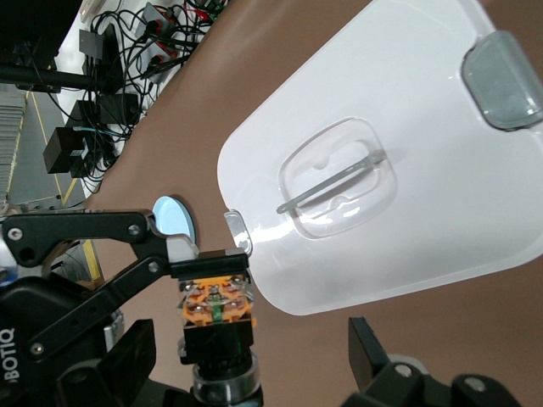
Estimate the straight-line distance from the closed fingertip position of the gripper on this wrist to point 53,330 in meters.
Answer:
0.10

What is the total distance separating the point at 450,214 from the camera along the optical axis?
25.1cm

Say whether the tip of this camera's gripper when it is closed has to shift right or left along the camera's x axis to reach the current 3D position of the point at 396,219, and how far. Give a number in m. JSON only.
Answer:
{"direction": "right", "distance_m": 0.117}

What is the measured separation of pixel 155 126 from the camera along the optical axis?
83.1 cm

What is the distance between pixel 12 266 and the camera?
16.9 cm

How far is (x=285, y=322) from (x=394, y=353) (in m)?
0.21

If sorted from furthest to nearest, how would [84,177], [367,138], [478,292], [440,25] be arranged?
[84,177], [478,292], [367,138], [440,25]

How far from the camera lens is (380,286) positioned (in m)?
0.30

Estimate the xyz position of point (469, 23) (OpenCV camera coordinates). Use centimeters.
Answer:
(13.7, -12.7, 22.7)

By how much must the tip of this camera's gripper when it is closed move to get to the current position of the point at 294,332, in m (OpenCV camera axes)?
(0.050, 0.174, 0.435)

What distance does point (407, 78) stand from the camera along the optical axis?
0.26 m

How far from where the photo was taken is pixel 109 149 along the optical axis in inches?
42.40

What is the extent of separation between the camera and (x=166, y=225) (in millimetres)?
819

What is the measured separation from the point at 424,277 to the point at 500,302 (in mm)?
171

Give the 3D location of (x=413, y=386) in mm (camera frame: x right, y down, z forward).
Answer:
(41, 54, 96)

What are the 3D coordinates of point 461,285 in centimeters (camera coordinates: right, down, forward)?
(22.9, 9.8, 39.6)

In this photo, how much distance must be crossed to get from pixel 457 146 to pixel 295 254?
19.3 cm

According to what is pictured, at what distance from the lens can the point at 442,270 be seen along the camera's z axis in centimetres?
26.3

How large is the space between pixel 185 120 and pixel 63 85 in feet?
1.61

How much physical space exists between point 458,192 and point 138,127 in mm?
851

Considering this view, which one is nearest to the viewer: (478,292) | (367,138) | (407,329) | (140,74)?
(367,138)

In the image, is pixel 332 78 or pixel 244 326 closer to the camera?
pixel 244 326

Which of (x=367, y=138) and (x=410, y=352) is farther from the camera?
(x=410, y=352)

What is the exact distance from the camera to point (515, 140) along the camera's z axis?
21.8 centimetres

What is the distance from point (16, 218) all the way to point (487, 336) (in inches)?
18.28

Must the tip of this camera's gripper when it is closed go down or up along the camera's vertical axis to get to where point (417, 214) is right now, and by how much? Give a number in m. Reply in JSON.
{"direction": "up", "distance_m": 0.051}

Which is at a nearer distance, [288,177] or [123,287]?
[123,287]
